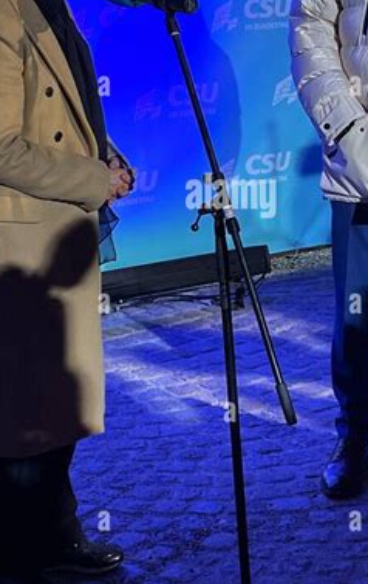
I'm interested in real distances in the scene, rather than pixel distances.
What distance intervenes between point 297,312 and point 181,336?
709mm

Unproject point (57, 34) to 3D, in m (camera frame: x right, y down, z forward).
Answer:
(-0.35, -0.72, 3.74)

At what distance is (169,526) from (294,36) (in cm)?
178

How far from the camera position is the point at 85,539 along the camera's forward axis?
4.37 m

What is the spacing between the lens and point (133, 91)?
7609mm

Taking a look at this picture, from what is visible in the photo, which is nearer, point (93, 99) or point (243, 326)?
point (93, 99)

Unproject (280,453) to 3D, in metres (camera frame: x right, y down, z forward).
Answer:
(0.39, 0.65, 5.36)

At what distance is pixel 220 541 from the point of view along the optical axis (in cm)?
457

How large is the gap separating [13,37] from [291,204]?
502cm

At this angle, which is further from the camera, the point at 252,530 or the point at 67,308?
the point at 252,530

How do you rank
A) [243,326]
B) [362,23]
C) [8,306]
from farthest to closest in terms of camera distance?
1. [243,326]
2. [362,23]
3. [8,306]

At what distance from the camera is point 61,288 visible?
3.85m

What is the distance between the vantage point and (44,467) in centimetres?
398

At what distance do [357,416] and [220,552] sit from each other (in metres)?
0.73

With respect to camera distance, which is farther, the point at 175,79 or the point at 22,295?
the point at 175,79

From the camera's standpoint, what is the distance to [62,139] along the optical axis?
148 inches

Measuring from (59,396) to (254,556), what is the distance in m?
1.00

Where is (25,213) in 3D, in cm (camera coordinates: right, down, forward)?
(-44, -22, 373)

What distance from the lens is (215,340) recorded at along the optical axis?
702 cm

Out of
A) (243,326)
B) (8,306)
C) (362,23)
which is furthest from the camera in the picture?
(243,326)

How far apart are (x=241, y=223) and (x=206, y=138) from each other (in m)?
5.09

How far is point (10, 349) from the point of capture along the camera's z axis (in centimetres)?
381

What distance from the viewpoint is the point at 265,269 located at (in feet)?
26.2
